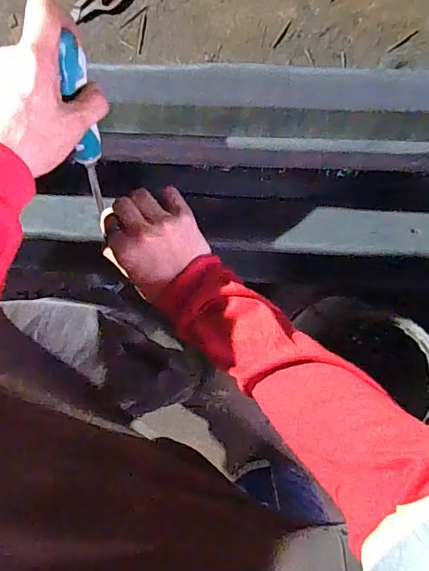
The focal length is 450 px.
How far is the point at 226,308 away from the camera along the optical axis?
370 millimetres

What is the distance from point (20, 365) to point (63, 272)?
0.908 feet

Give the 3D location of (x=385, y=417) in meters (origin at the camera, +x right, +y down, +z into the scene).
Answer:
(0.109, 0.084, 0.293)

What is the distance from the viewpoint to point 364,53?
2.270ft

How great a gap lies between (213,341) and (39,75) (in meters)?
0.232

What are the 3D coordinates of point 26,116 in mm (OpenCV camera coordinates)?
(-121, -109, 282)

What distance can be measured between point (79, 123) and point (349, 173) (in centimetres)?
26.1

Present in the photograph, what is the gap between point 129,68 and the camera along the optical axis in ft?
1.361

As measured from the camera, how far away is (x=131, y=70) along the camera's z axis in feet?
1.362

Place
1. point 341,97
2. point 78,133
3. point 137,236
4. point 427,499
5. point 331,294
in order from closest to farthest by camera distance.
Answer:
point 427,499 < point 78,133 < point 137,236 < point 341,97 < point 331,294

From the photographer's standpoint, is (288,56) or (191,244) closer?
(191,244)

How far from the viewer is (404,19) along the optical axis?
2.251ft

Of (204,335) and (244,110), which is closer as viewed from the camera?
(204,335)

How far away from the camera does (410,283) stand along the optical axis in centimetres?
63.6

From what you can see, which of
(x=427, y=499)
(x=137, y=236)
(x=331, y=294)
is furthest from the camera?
(x=331, y=294)

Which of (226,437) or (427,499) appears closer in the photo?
(427,499)

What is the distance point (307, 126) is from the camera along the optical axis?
42.7cm

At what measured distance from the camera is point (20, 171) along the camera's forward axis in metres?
0.286

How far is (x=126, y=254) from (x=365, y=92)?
0.854 feet

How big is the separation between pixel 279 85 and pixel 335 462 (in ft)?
1.049

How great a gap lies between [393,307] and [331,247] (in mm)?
300

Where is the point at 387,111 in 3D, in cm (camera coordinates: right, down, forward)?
(15.9, -16.1, 41.6)

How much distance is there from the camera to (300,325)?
0.704m
